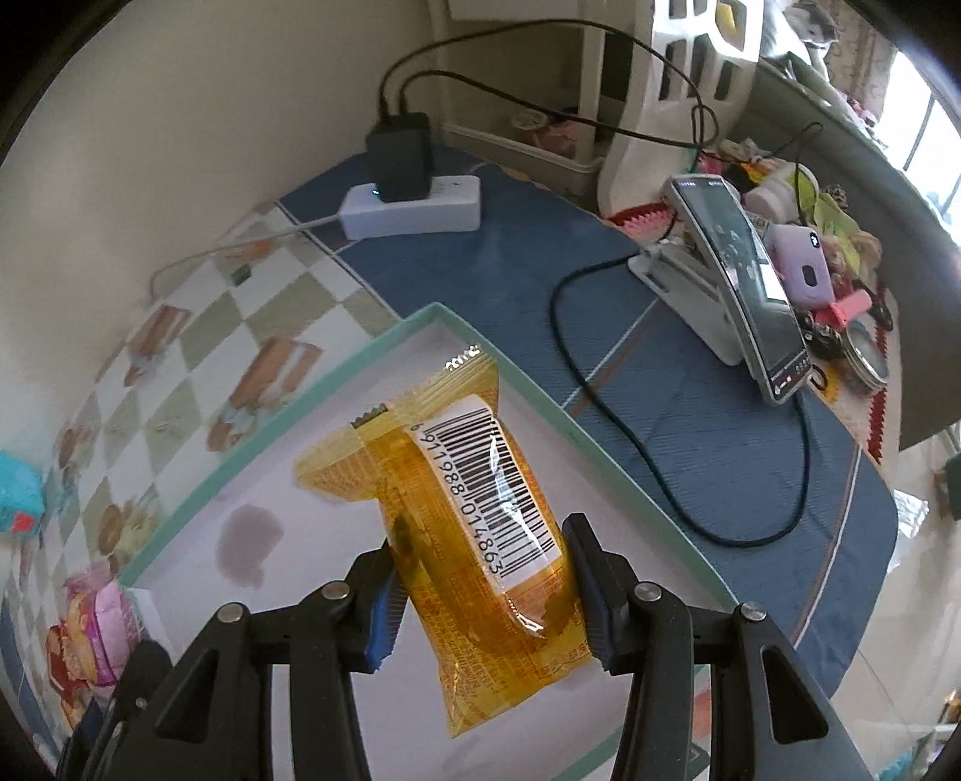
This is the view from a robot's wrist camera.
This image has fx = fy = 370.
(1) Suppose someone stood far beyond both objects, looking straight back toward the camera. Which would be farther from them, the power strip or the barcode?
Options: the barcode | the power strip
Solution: the barcode
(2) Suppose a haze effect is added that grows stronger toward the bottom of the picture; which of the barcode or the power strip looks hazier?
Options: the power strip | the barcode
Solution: the barcode
